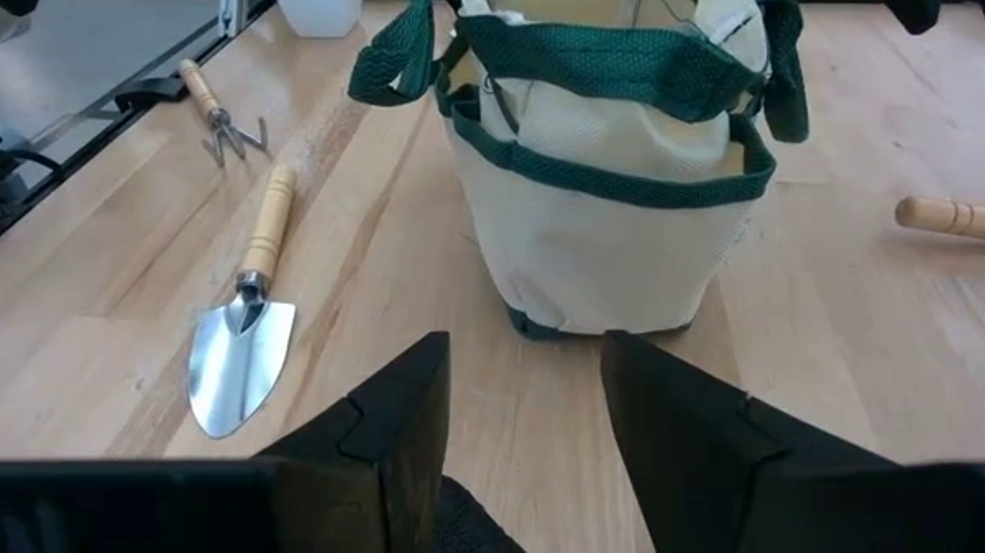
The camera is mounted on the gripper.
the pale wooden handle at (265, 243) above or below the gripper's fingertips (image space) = above
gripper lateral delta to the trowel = left: 12 centimeters
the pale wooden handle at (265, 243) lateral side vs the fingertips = left
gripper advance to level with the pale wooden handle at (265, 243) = 17 centimeters
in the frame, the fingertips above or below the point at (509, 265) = below
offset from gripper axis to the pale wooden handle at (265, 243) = left: 12 centimeters, then down: 3 centimeters
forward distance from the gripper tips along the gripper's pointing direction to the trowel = 13 centimeters
